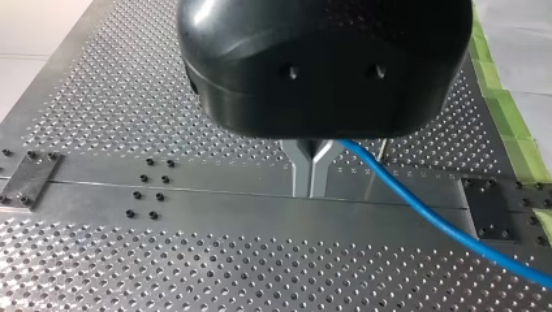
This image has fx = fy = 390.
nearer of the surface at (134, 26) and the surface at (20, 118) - the surface at (20, 118)
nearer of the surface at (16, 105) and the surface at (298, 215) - the surface at (298, 215)
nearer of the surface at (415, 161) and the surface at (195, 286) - the surface at (195, 286)
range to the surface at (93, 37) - 784 mm
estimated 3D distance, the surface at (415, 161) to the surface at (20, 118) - 619 mm
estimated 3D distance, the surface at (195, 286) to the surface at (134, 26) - 591 mm
